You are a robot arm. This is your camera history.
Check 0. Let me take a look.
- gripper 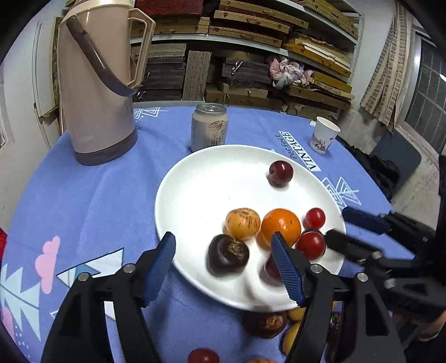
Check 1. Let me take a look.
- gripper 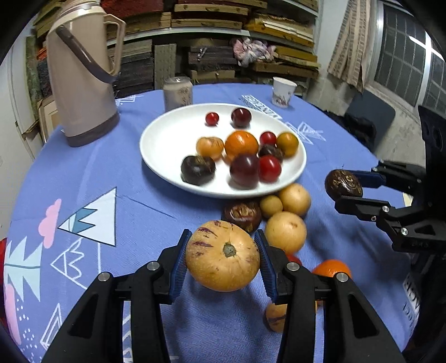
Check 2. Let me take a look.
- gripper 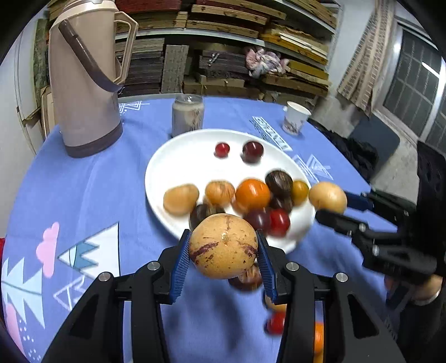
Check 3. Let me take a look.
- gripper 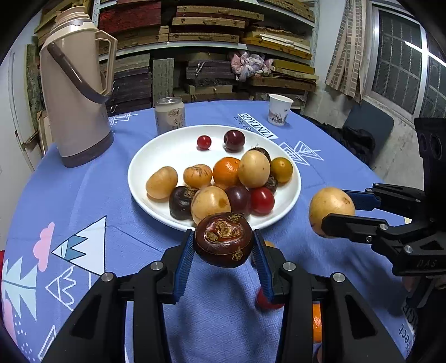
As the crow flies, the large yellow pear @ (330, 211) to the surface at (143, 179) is 23.1 cm.
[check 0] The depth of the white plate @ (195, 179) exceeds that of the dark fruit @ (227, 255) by 9.1 cm.
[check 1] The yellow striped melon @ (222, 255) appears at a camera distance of 9.0 cm.
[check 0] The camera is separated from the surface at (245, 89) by 111.8 cm.
